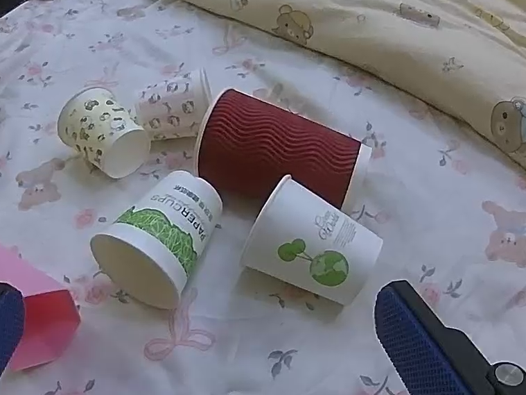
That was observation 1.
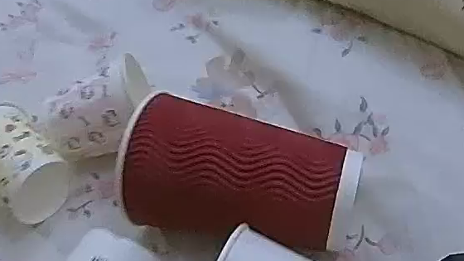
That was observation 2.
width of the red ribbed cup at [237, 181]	6.9 centimetres
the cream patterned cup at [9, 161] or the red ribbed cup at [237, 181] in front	the red ribbed cup
